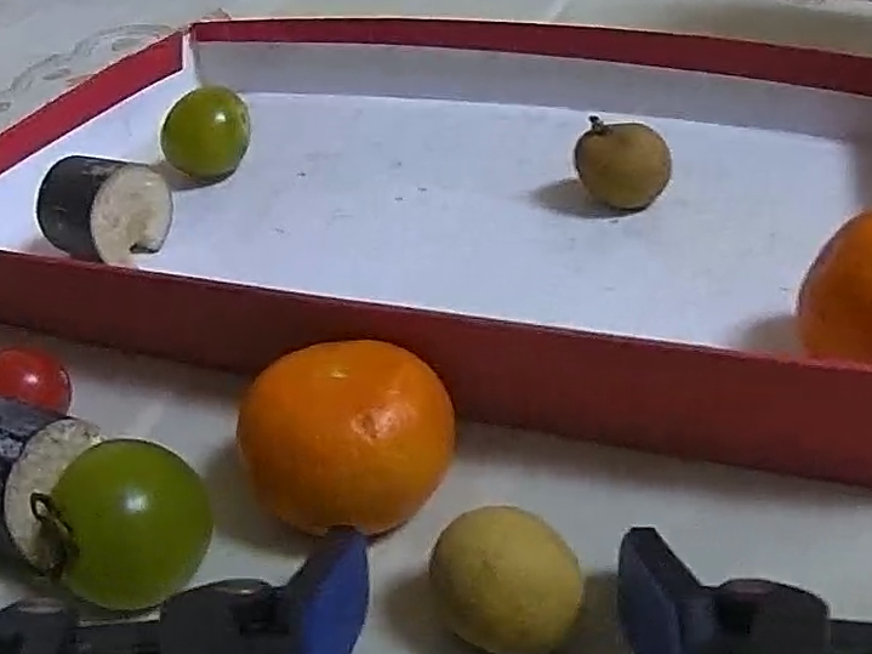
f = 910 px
Vertical direction in the photo, the yellowish longan to the red box near (713,408): up.
To place the yellowish longan at the red box near (713,408), the robot would have to move it horizontally to the right in the image.
